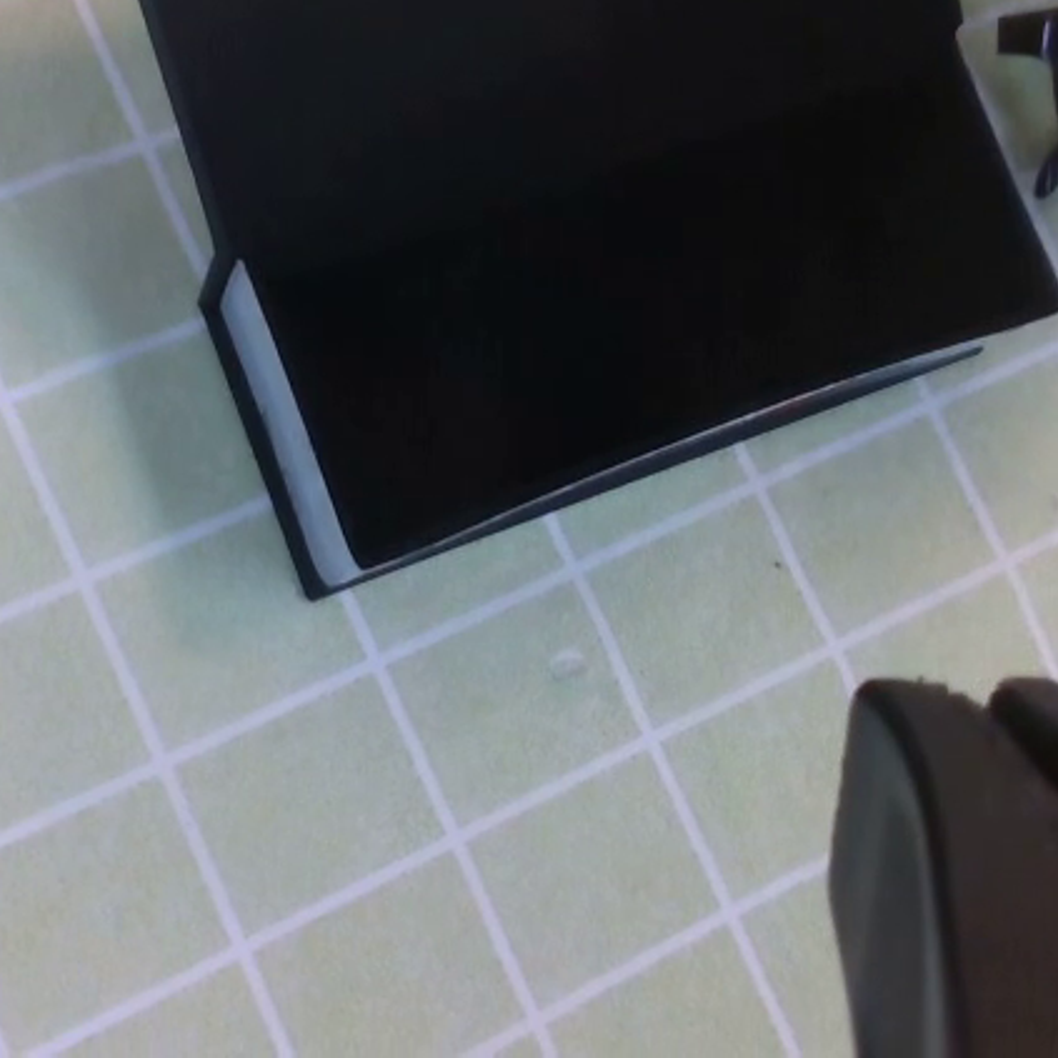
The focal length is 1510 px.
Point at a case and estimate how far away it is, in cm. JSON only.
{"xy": [576, 181], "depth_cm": 29.2}
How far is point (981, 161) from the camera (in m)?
0.313
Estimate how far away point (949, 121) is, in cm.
31.1
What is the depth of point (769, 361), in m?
0.300
